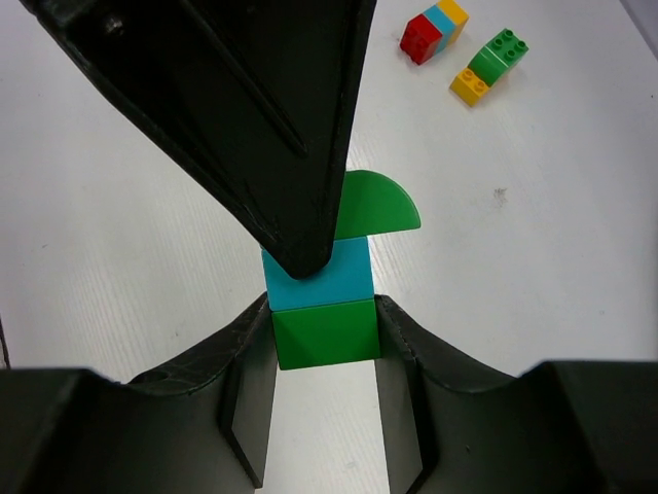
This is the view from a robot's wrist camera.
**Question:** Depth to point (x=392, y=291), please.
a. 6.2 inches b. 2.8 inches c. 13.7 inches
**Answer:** c.

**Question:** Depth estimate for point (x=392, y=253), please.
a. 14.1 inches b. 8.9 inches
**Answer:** a.

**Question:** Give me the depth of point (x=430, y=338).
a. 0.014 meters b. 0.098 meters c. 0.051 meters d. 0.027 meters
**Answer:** b.

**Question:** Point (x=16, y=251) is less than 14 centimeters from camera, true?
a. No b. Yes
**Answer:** a.

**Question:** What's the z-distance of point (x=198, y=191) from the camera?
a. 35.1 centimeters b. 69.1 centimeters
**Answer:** a.

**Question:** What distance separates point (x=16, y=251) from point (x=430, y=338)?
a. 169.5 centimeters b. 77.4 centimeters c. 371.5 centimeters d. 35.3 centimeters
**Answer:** d.

